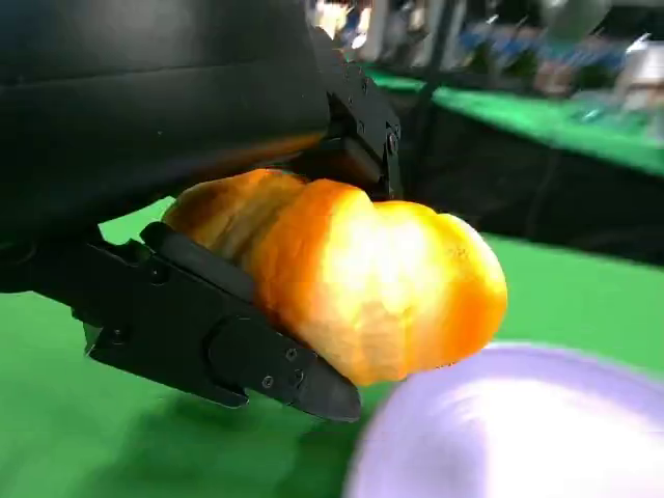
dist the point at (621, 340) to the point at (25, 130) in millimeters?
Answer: 331
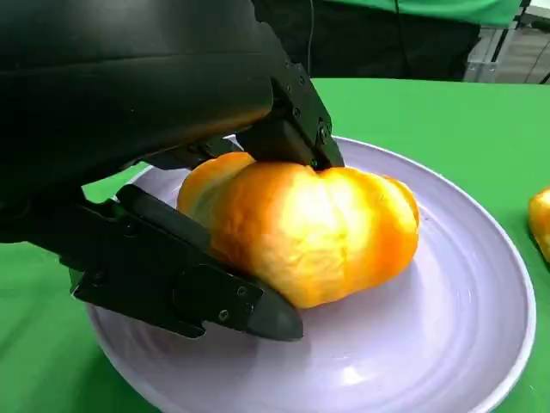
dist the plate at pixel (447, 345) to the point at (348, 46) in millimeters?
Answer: 743
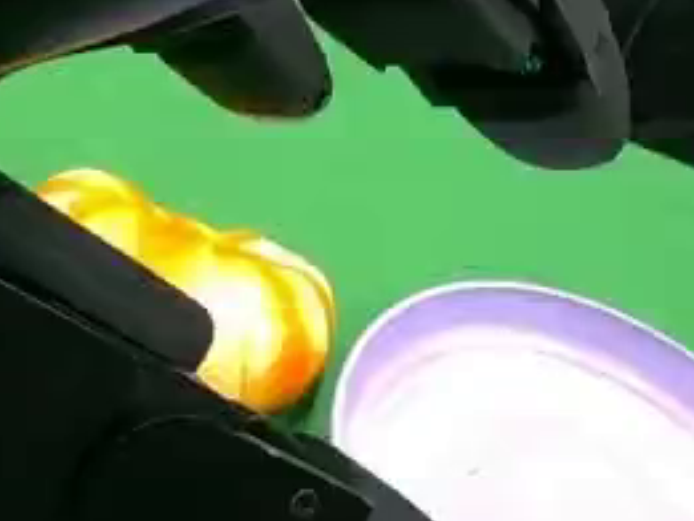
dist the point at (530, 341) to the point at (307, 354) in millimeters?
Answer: 101
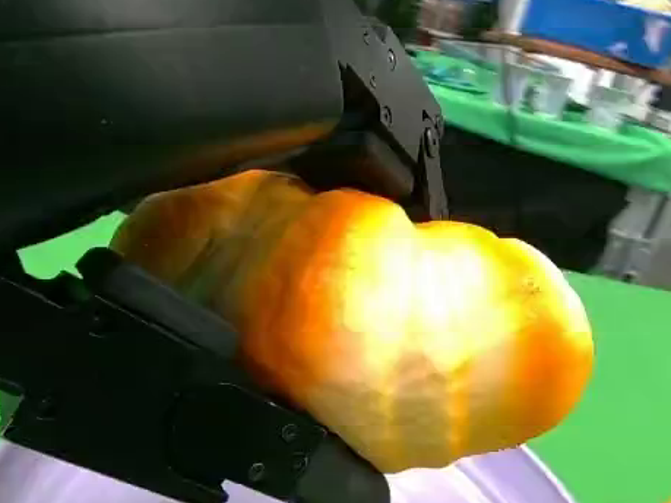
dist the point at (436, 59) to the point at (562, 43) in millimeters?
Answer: 242
